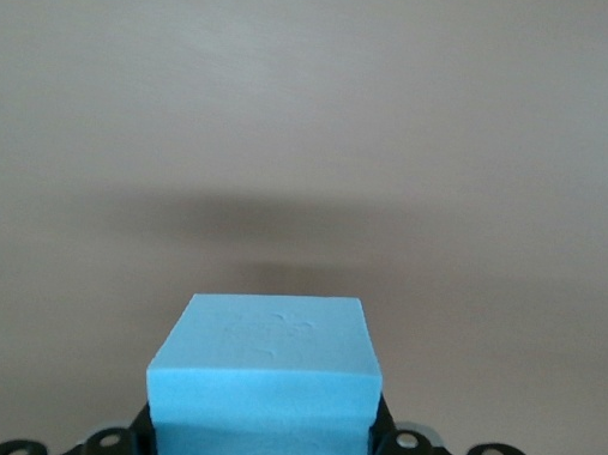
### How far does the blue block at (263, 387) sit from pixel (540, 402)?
Around 34.9 centimetres.

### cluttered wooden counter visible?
No.

